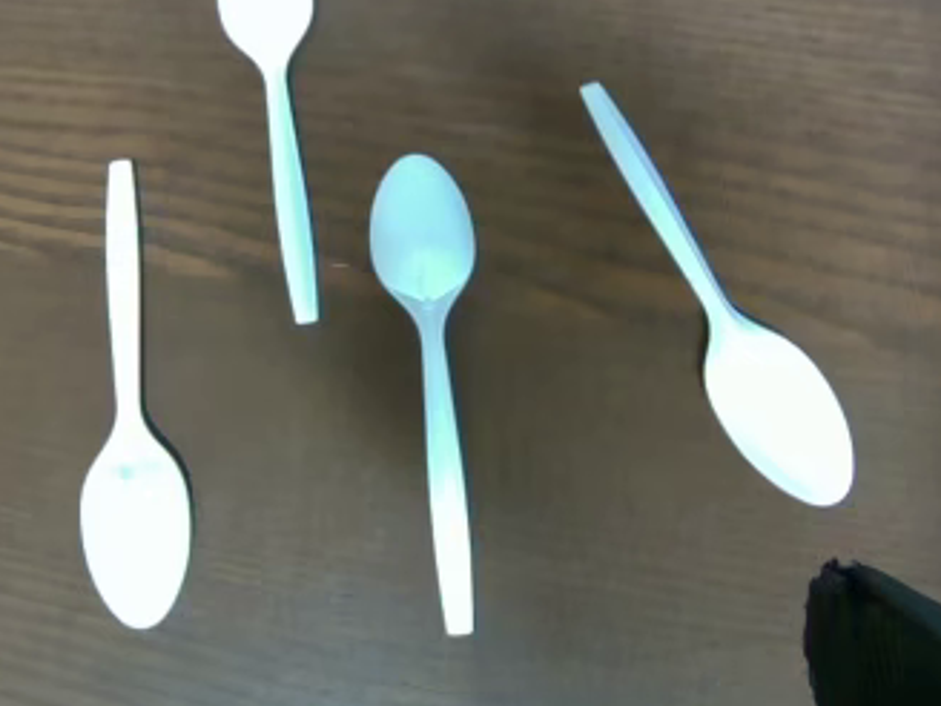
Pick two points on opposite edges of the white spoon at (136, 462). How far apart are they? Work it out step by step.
Actual size ≈ 15.4 cm
Edge pixels: (136, 199), (136, 627)
Size in the image = 627 − 199 = 428 px
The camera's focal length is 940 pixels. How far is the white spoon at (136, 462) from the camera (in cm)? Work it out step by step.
Depth = focal length × actual size / size in the image = 940 × 15.4 / 428 = 33.8 cm
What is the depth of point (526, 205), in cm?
34.0
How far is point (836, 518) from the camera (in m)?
0.295
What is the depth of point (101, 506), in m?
0.318
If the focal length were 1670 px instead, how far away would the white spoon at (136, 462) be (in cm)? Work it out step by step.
Depth = focal length × actual size / size in the image = 1670 × 15.4 / 428 = 60.1 cm
